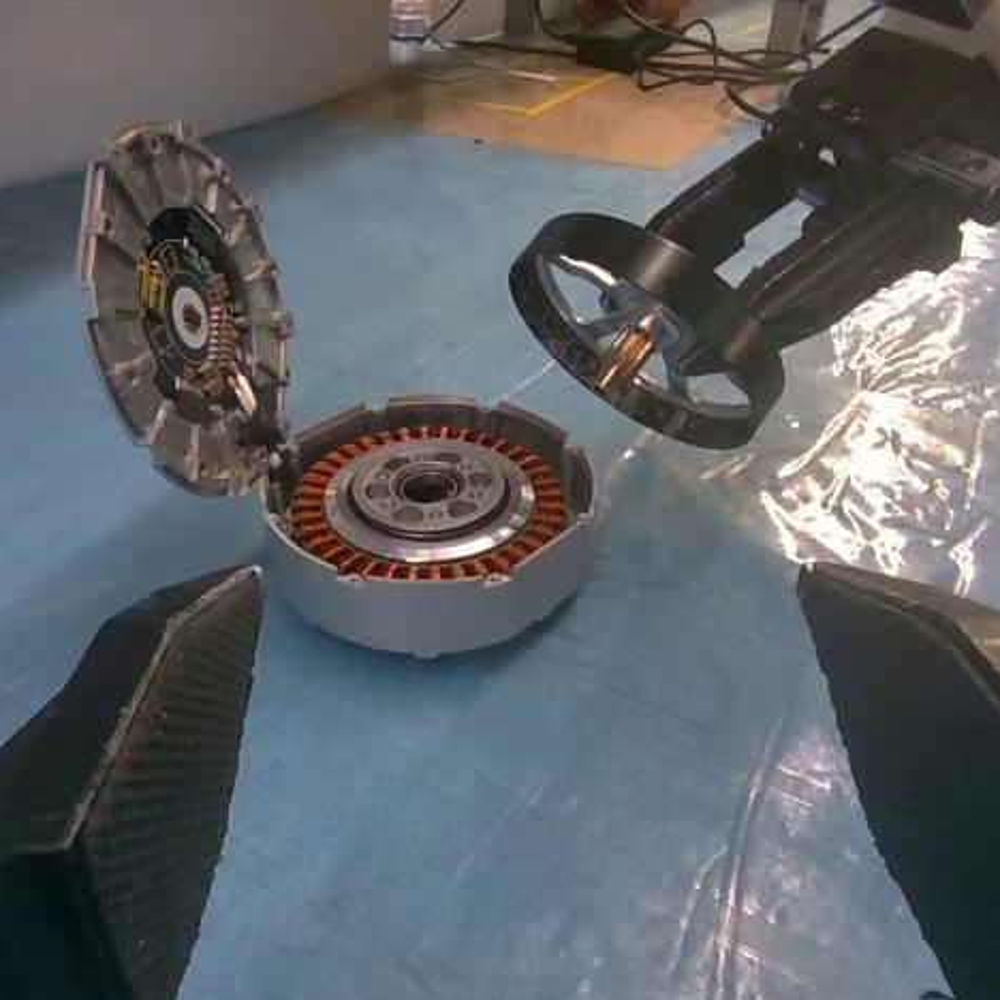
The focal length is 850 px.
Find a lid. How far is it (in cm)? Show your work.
Pixel: (191, 325)
Edge pixels: (131, 129), (237, 492)
Span in the image = √((237 − 131)² + (492 − 129)²) = 378 px
True span ≈ 8.9 cm
Depth = focal length × true span / span in the image = 850 × 8.9 / 378 = 20.0 cm
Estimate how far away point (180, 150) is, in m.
0.206
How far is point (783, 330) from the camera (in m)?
0.222
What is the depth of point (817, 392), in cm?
33.3
